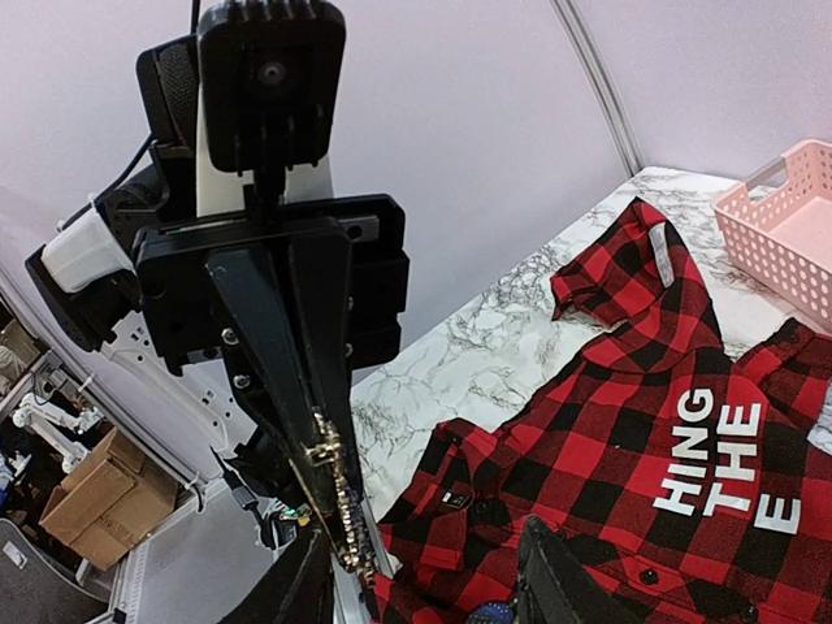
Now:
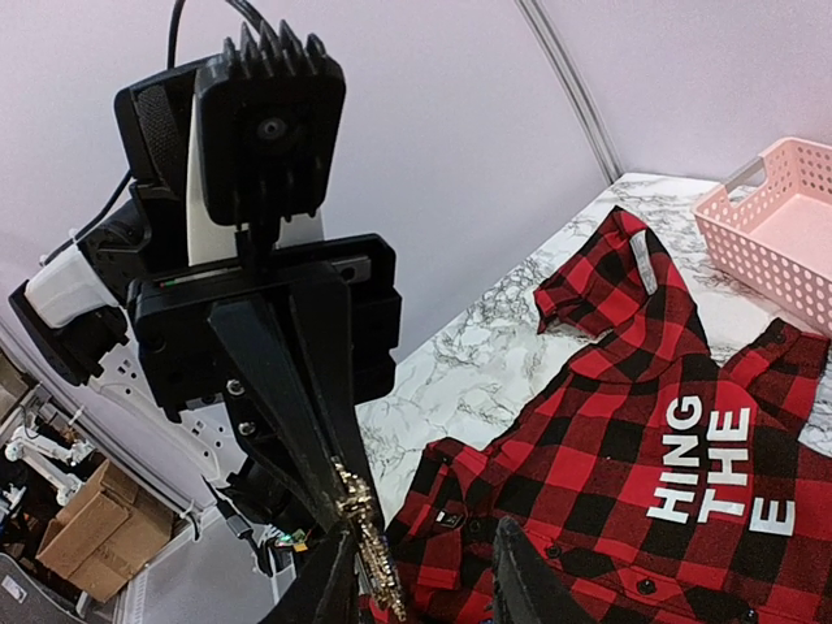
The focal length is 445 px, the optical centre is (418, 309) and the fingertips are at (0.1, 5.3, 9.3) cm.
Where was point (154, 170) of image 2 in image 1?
[173, 130]
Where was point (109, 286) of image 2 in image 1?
[125, 248]
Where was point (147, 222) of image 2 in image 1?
[165, 183]
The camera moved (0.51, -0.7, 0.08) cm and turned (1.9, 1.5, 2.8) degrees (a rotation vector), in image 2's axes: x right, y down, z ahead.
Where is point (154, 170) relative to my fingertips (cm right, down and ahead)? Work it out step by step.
Match in image 1: (173, 130)
Lens distortion: too large to triangulate
Depth: about 18.7 cm
Right of the camera: about -13.2 cm
Down from the camera: about -6.9 cm
Offset = (right, down, depth) - fingertips = (-13.2, -6.9, 18.7) - (0.1, 5.3, 9.3) = (-13.3, -12.2, 9.4) cm
Between the fingers? no
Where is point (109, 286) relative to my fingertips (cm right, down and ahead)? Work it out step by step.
Match in image 1: (125, 248)
Lens distortion: too large to triangulate
Depth: about 23.7 cm
Right of the camera: about -19.8 cm
Down from the camera: about -1.5 cm
Offset = (right, down, depth) - fingertips = (-19.8, -1.5, 23.7) - (0.1, 5.3, 9.3) = (-19.9, -6.8, 14.4) cm
Between the fingers? no
